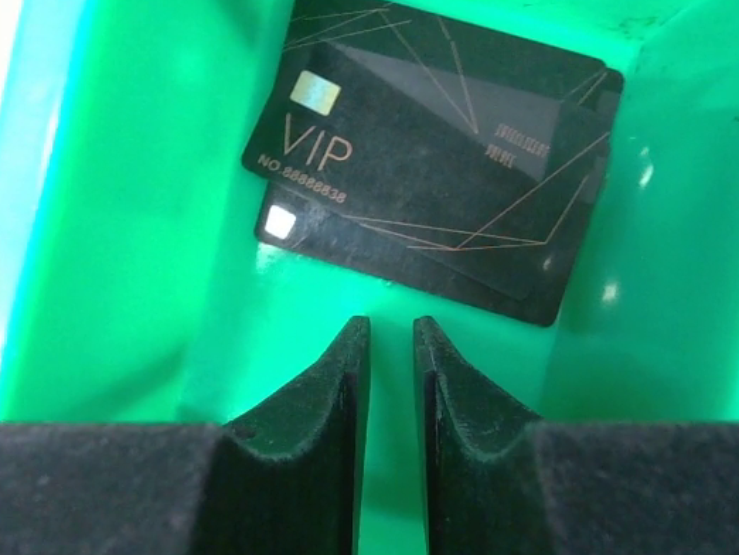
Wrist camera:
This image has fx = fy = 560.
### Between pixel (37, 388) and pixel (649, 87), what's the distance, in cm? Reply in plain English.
Pixel (37, 388) and pixel (649, 87) are 14.7 cm apart.

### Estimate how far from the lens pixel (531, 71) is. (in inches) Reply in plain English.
Pixel (531, 71) lies at roughly 5.6 in from the camera.

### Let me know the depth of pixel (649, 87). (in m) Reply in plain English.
Pixel (649, 87) is at a depth of 0.134 m.

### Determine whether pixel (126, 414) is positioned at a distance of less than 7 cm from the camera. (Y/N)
N

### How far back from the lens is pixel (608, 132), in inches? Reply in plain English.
The distance from the camera to pixel (608, 132) is 5.7 in.

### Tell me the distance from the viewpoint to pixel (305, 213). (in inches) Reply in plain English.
Pixel (305, 213) appears at a camera distance of 5.8 in.

